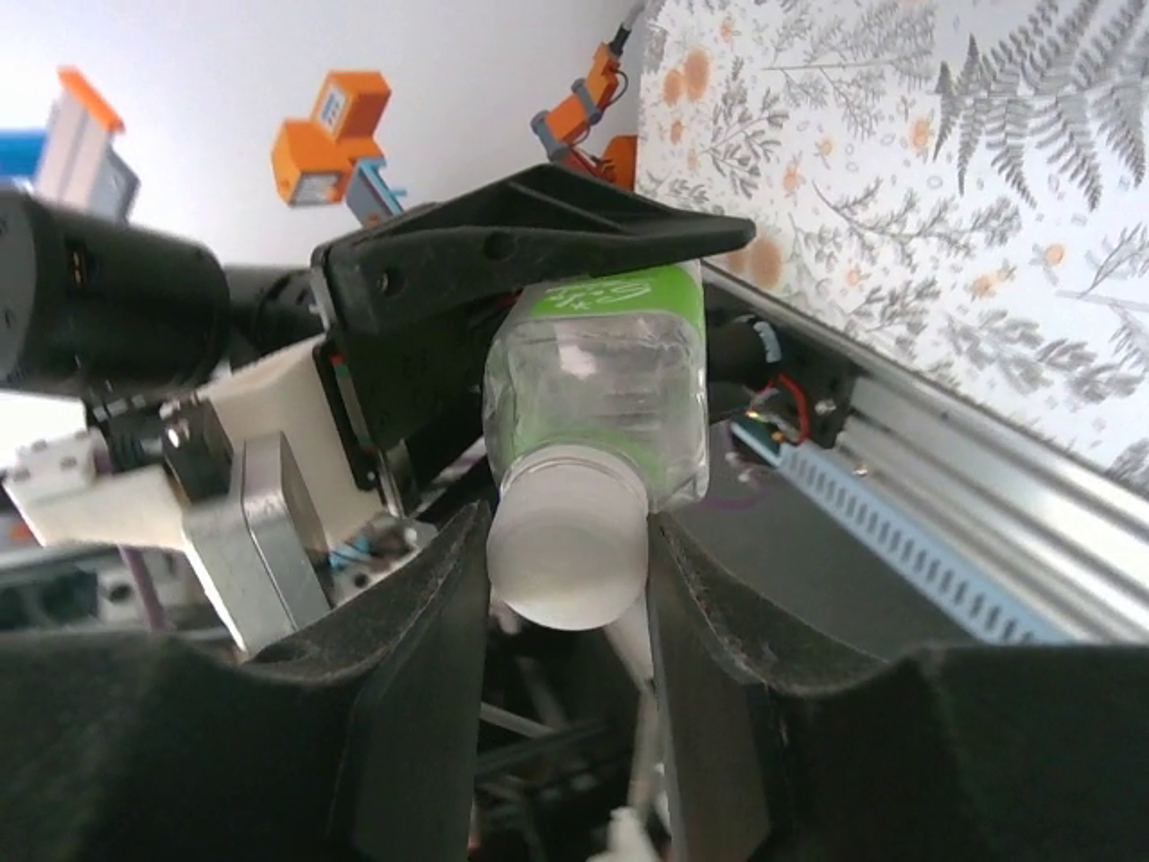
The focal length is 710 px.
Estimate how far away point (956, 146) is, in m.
0.38
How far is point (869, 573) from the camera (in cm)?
50.5
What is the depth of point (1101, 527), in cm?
34.4
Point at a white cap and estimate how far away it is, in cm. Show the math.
Pixel: (568, 530)
Edge pixels: (567, 446), (567, 629)
Size in the image = 629 - 446 = 183 px
Physical size: about 3.7 cm
Depth = focal length * physical size / size in the image = 710 * 3.7 / 183 = 14.4 cm
